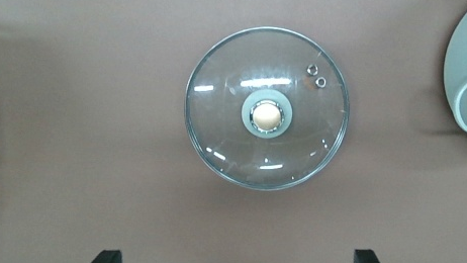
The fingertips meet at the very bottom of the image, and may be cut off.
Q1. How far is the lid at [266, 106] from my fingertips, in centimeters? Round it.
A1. 36

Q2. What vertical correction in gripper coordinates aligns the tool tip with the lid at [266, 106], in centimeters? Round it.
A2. 4 up

